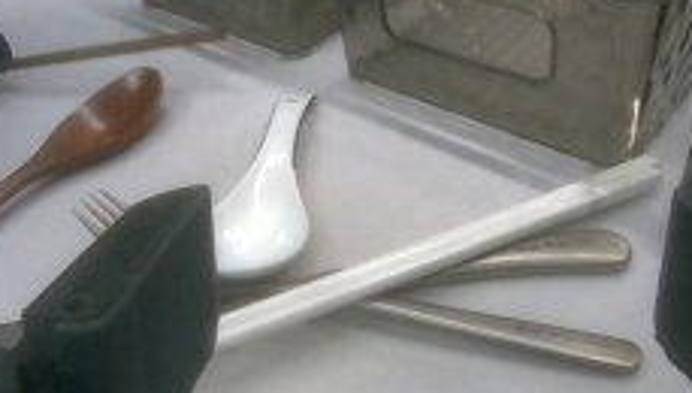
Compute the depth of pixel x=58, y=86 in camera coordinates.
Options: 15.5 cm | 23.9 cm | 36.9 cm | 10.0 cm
36.9 cm
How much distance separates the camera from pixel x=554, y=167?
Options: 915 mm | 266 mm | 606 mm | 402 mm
266 mm
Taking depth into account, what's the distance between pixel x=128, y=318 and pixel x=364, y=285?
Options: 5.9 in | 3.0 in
5.9 in
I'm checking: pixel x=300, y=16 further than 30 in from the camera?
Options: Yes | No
No
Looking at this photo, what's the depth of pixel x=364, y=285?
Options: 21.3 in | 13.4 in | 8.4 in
8.4 in
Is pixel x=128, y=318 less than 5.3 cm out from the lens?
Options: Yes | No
No
